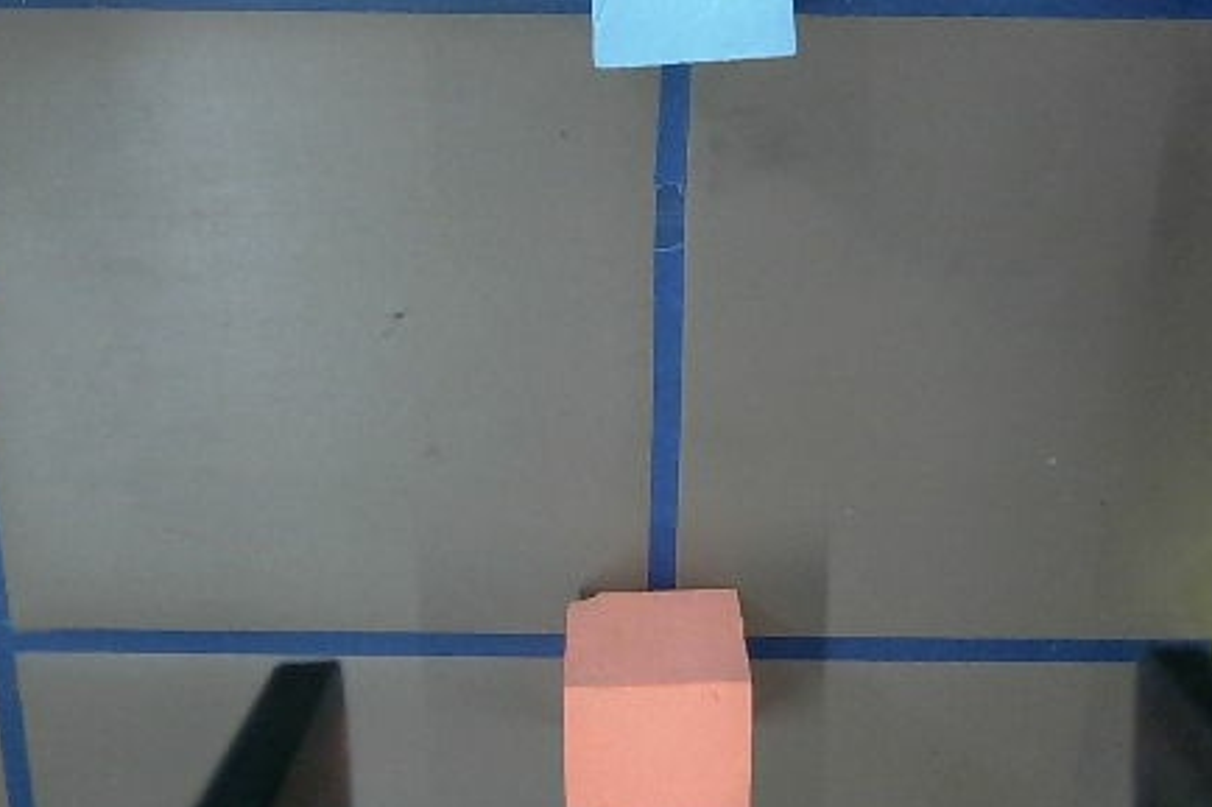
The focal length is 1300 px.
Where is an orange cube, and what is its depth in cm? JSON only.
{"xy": [660, 705], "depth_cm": 41.7}
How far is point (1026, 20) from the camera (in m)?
0.418
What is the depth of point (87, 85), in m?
0.424
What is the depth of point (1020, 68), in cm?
42.2
